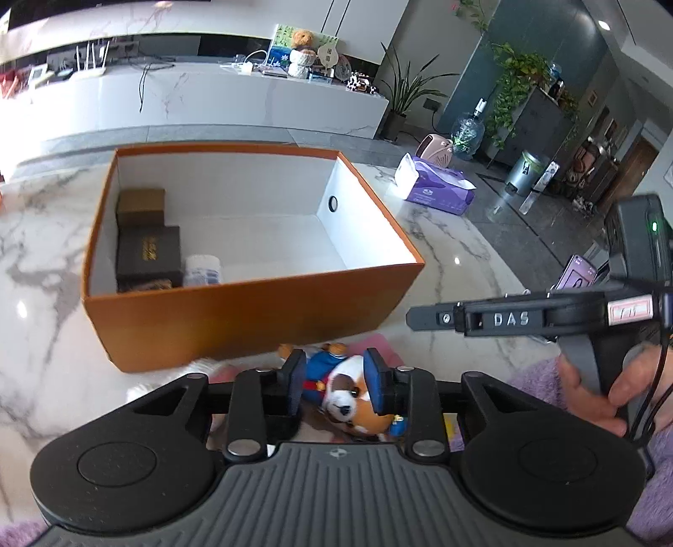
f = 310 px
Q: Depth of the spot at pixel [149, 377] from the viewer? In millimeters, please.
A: 240 mm
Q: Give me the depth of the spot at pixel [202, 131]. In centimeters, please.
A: 133.9 cm
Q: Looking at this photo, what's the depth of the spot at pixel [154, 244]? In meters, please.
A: 0.296 m
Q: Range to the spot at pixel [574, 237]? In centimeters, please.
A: 250.6 cm
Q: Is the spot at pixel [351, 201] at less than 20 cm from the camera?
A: no
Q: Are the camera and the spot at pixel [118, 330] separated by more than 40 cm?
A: no
